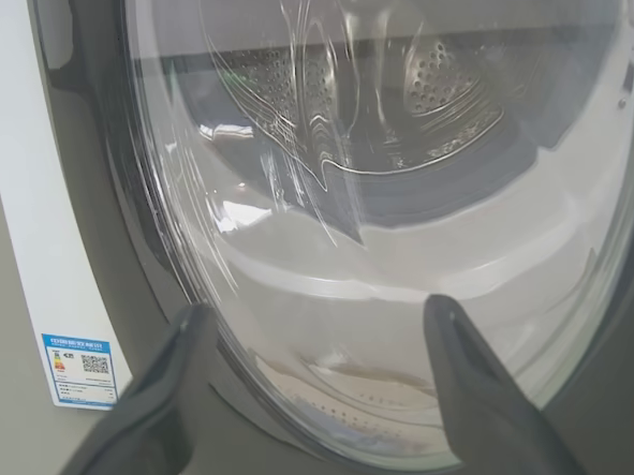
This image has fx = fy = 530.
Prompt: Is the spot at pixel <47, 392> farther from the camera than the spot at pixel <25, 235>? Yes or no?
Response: yes

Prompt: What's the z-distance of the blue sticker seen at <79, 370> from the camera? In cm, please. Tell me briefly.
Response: I'd say 54.0 cm.

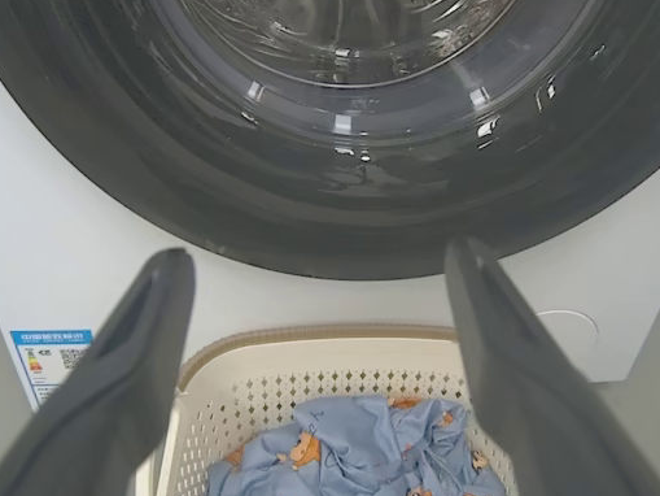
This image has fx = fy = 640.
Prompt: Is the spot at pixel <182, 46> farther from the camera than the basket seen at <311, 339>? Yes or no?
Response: no

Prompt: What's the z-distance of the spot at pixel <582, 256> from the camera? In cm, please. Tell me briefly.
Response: I'd say 52.5 cm.

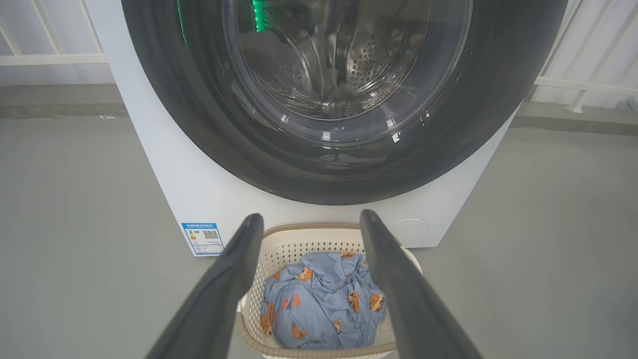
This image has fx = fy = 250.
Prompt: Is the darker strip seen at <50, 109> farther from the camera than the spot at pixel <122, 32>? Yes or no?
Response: yes

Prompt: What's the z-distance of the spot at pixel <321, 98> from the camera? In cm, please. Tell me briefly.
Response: I'd say 37.7 cm.

